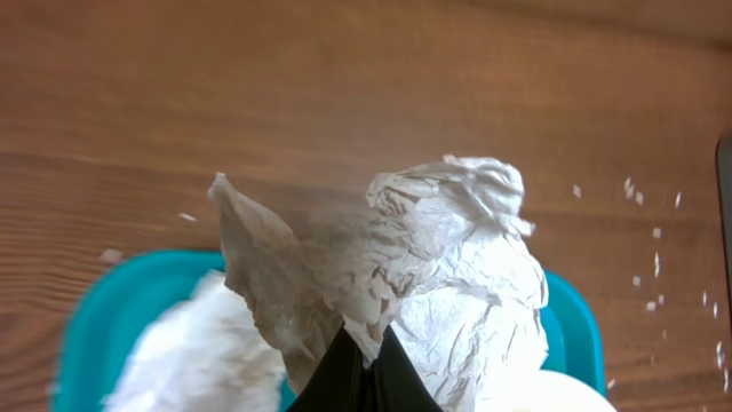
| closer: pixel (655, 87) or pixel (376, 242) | Pixel (376, 242). |
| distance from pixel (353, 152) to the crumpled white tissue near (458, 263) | 147 mm. |
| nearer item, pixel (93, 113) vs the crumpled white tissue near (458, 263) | The crumpled white tissue near (458, 263). |
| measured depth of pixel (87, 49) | 236 mm. |
